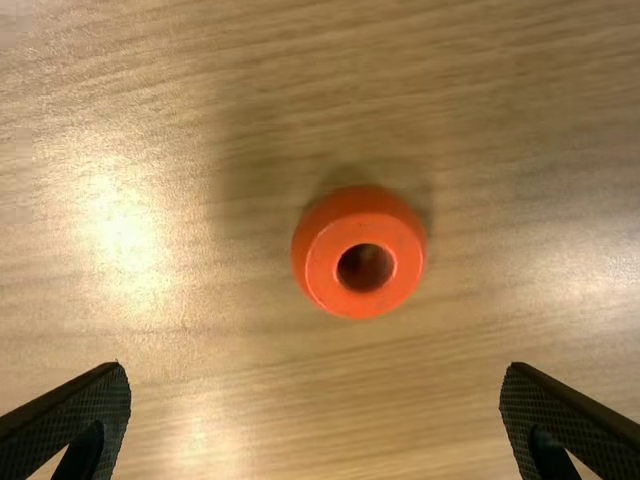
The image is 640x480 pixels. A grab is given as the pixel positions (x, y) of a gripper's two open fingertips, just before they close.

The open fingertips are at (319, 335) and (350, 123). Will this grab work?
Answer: Yes

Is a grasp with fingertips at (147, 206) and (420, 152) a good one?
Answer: No

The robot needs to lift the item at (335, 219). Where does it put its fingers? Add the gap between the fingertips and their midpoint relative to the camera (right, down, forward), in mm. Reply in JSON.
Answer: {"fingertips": [[267, 277], [447, 206]], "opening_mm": 65, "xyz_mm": [14, 0, 131]}

